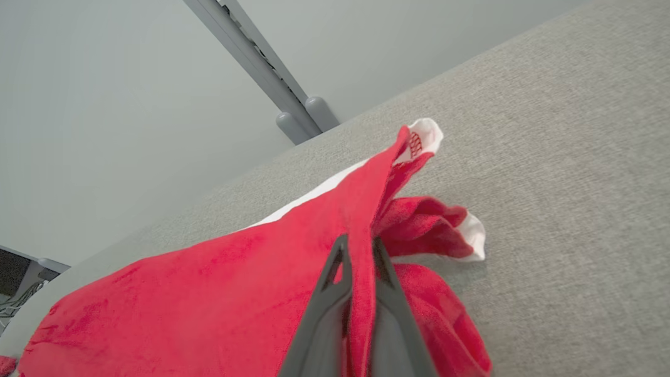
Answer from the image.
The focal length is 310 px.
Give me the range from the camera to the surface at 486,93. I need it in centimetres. Approximately 21.7 cm.
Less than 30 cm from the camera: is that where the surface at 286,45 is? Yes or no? No.
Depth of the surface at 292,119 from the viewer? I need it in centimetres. Approximately 62.8 cm.
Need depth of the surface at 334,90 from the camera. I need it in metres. Approximately 0.586 m.
